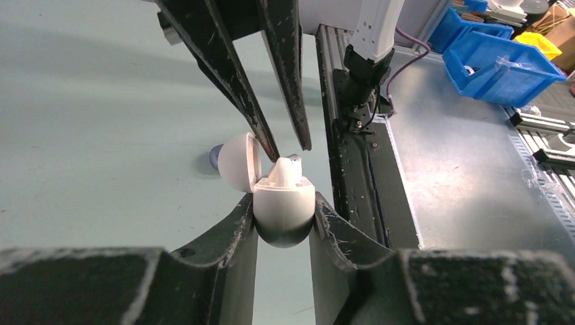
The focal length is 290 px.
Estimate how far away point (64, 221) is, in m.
0.379
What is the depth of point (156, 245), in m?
0.388
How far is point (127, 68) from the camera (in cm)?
56.6
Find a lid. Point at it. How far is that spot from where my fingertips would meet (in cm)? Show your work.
Where the fingertips would meet: pixel (286, 200), depth ≈ 14.9 cm
Lid: pixel (238, 159), depth ≈ 11.8 cm
Ahead = object depth − fingertip depth = 11.8 − 14.9 = -3.1 cm
Right of the fingertips ≈ -1.9 cm
Down from the fingertips ≈ -2.0 cm
Distance = √(ahead² + right² + down²) = √((-3.1)² + (-1.9)² + (-2.0)²) = 4.1 cm
